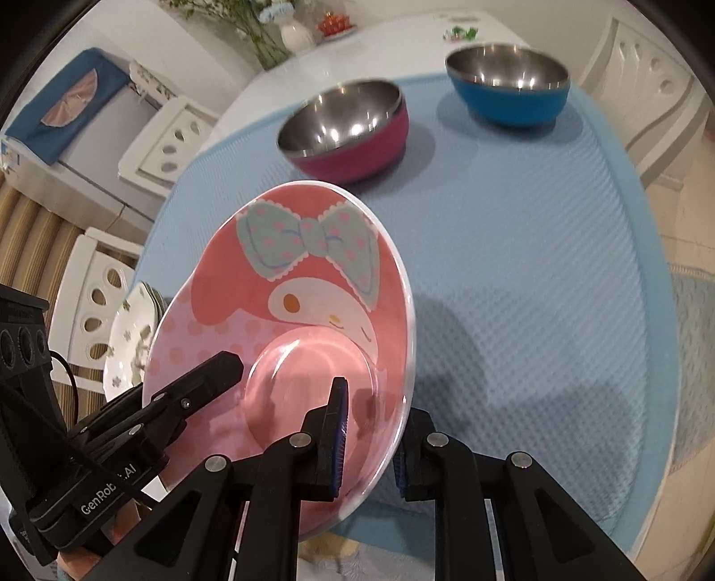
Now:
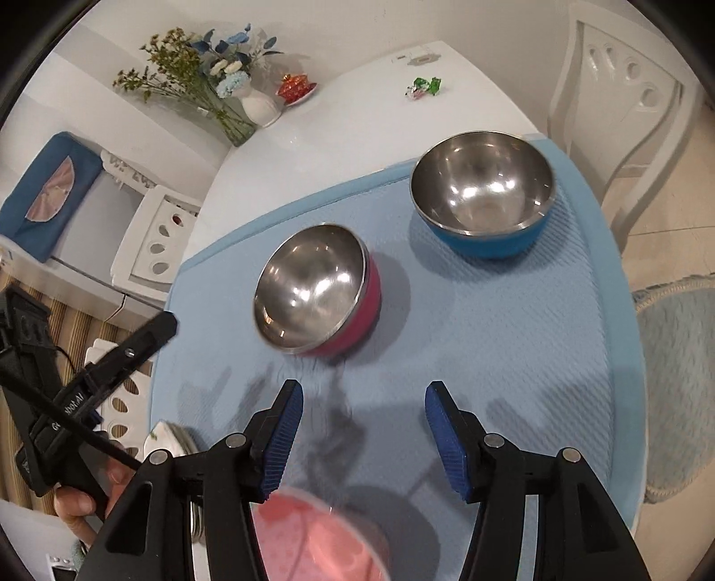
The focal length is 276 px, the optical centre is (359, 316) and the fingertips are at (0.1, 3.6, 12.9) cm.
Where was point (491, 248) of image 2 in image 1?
[514, 109]
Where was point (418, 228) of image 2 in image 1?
[446, 108]
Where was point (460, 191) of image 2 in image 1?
[488, 80]
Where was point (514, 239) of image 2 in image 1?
[536, 99]
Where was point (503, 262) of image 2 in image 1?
[525, 134]
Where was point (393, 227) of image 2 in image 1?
[423, 108]
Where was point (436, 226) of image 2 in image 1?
[466, 82]
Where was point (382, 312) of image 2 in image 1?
[406, 159]
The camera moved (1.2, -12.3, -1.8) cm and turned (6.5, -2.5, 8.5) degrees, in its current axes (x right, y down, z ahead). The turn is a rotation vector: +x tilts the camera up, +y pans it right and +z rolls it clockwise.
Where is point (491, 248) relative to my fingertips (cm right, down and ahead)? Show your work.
Same point in image 1: (514, 109)
Lens distortion: too large to triangulate
Depth ≈ 18.2 cm
Right of the camera ≈ 9.7 cm
Down from the camera ≈ -5.0 cm
Offset = (right, down, depth) - fingertips = (9.7, -5.0, 18.2) - (0.1, 3.6, 12.9) = (9.6, -8.6, 5.3) cm
Would the fingertips close on that exact spot? no
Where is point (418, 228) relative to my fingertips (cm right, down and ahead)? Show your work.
Same point in image 1: (446, 108)
Lens distortion: too large to triangulate
Depth ≈ 26.7 cm
Right of the camera ≈ 6.0 cm
Down from the camera ≈ -9.0 cm
Offset = (right, down, depth) - fingertips = (6.0, -9.0, 26.7) - (0.1, 3.6, 12.9) = (5.9, -12.6, 13.8) cm
Would the fingertips close on that exact spot? no
